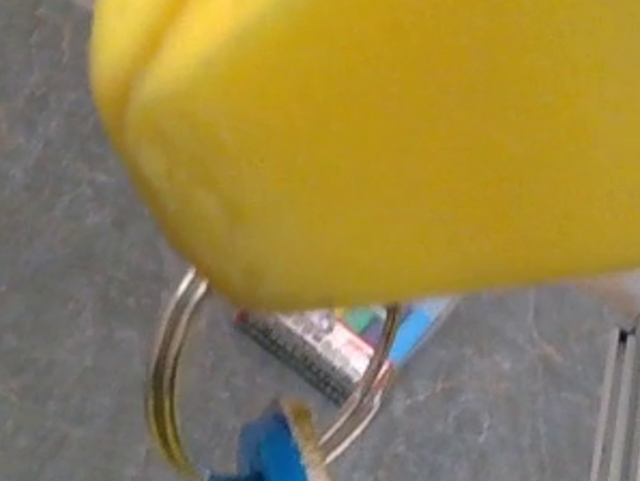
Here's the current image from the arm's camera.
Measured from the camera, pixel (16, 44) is 24.9 in away.
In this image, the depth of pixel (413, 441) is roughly 19.3 in.
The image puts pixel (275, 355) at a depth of 19.7 in.
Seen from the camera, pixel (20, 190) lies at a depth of 20.8 in.
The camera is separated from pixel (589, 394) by 22.9 in.
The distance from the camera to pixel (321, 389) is 19.4 in.
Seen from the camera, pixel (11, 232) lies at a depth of 19.7 in.
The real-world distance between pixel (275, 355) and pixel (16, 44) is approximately 12.1 in.
